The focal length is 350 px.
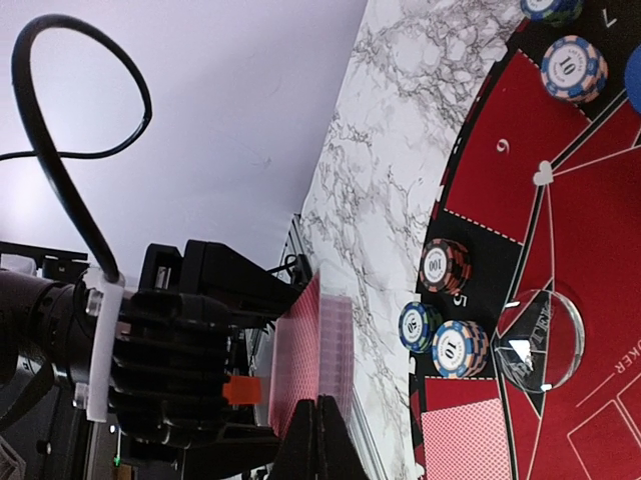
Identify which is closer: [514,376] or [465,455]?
[514,376]

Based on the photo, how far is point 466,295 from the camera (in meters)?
0.234

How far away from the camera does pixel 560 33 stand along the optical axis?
157 mm

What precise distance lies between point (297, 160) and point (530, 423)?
0.587 meters

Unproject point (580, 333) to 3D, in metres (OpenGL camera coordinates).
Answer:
(0.141, -0.051, -0.140)

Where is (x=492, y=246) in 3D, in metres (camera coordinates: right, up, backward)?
(0.123, -0.006, -0.215)

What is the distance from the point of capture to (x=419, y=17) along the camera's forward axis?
0.329 meters

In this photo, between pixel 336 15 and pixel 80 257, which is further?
pixel 336 15

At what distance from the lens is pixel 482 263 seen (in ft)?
0.731

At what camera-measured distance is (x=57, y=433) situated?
3001 mm

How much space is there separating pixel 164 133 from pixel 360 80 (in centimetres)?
35.7

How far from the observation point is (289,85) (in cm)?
57.0

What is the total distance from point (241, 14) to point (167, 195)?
1.217 feet

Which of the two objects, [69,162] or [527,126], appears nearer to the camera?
[527,126]

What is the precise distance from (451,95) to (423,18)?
5.03 inches

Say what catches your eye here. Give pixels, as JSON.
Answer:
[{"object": "clear button", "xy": [541, 340]}]

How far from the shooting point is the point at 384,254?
359 millimetres

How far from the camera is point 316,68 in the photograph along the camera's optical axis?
0.559 meters
